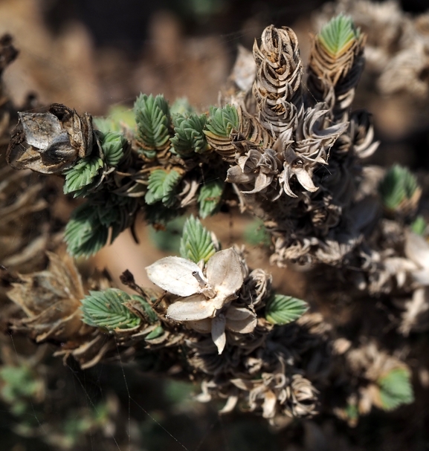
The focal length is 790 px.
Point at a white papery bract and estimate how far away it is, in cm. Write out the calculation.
Pixel: (205, 293)
Edges: (160, 259), (252, 330)
Size in pixels = √((252 - 160)² + (330 - 259)²) = 116 px
Physical size ≈ 1.6 cm
Distance from the camera = focal length × physical size / size in pixels = 790 × 1.6 / 116 = 10.9 cm
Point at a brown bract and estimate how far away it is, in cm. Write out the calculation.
Pixel: (50, 300)
Edges: (45, 339), (56, 255)
Size in pixels = √((56 - 45)² + (339 - 255)²) = 85 px
Physical size ≈ 1.3 cm
Distance from the camera = focal length × physical size / size in pixels = 790 × 1.3 / 85 = 12.1 cm
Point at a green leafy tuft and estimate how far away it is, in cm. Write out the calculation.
Pixel: (98, 223)
Edges: (67, 247), (134, 198)
Size in pixels = √((134 - 67)² + (247 - 198)²) = 83 px
Physical size ≈ 1.2 cm
Distance from the camera = focal length × physical size / size in pixels = 790 × 1.2 / 83 = 11.4 cm
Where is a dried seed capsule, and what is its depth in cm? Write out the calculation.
Pixel: (50, 140)
Edges: (7, 153), (91, 126)
Size in pixels = √((91 - 7)² + (153 - 126)²) = 88 px
Physical size ≈ 1.2 cm
Distance from the camera = focal length × physical size / size in pixels = 790 × 1.2 / 88 = 10.8 cm
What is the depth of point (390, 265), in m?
0.14
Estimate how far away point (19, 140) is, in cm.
10.5
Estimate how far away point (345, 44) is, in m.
0.12
